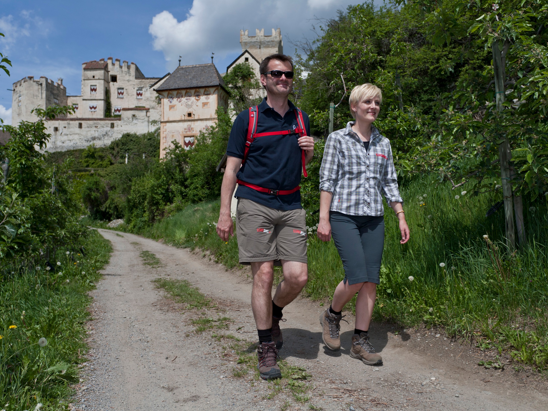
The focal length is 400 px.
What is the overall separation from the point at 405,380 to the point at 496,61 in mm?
3032

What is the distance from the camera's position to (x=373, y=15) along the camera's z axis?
15.6 meters

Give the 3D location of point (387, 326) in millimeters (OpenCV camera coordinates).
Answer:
(1121, 1196, 3966)

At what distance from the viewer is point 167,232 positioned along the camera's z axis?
19.4 m

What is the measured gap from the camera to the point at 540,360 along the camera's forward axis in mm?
2698

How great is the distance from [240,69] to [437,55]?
1062 inches

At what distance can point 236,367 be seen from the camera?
10.3 ft

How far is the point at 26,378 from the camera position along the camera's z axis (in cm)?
268

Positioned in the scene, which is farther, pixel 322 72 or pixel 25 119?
pixel 25 119

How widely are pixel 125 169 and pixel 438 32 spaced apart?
1393 inches

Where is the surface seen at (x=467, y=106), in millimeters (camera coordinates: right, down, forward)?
(1984, -1016, 4109)

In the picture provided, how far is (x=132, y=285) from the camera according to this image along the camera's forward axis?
7426 mm

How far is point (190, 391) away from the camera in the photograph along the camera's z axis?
276 cm

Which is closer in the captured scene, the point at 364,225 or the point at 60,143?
the point at 364,225

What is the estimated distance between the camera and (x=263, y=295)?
3.07 m

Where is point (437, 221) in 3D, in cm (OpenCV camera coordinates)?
(186, 18, 455)

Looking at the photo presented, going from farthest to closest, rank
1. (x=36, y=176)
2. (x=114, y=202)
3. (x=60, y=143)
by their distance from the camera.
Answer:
(x=60, y=143) → (x=114, y=202) → (x=36, y=176)

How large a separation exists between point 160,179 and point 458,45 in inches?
790

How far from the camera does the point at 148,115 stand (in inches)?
2387

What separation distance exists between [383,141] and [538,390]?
2.09 metres

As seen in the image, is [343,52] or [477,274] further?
[343,52]

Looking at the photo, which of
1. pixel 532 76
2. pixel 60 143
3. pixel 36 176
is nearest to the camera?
pixel 532 76

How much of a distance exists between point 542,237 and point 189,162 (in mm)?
24662
